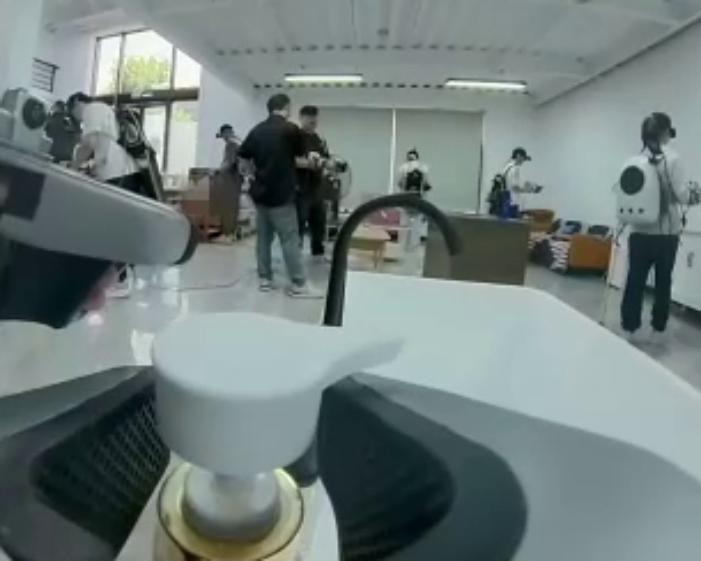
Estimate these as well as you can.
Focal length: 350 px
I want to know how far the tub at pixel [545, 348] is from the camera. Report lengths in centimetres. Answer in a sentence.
Measured from the camera, the tub at pixel [545, 348] is 111.6 centimetres away.

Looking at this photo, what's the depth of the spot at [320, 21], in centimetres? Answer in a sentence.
From the lens, the spot at [320, 21] is about 360.5 centimetres away.

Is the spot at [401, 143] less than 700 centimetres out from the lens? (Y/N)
Y

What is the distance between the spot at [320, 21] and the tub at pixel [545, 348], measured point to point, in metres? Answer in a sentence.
The tub at pixel [545, 348] lies at a distance from the spot at [320, 21] of about 4.276 metres.

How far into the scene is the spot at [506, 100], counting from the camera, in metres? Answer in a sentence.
The camera is separated from the spot at [506, 100] by 5.314 metres.

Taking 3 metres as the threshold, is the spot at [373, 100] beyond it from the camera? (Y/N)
Y

